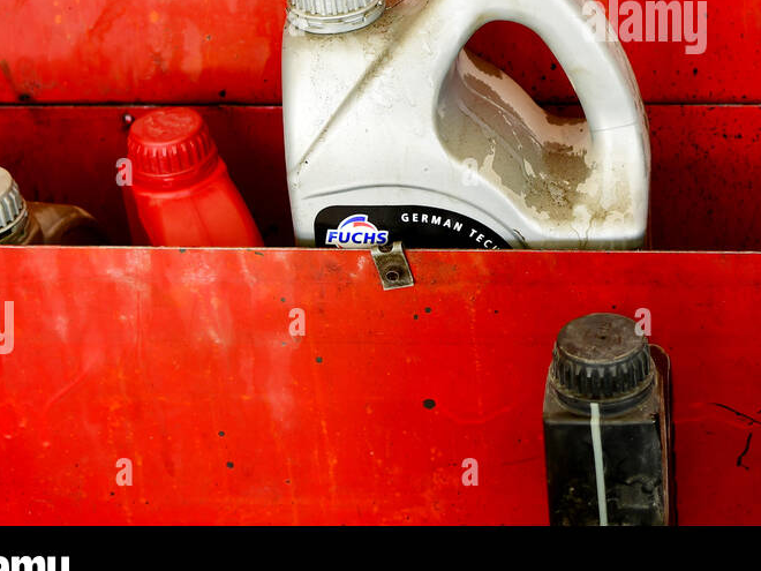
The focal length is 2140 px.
| the black bottle near (x=608, y=427) distance to camera | 938 mm |
| camera range to the surface at (x=67, y=420) | 1110 mm |
| the white plastic oil jug near (x=454, y=113) range from camera | 1130 mm |
| the brown bottle near (x=4, y=213) camera distance | 1113 mm |
| the red plastic bottle near (x=181, y=186) depth | 1136 mm |
| measured depth of the surface at (x=517, y=305) | 1078 mm |
| the surface at (x=513, y=209) observed depth | 1114 mm |
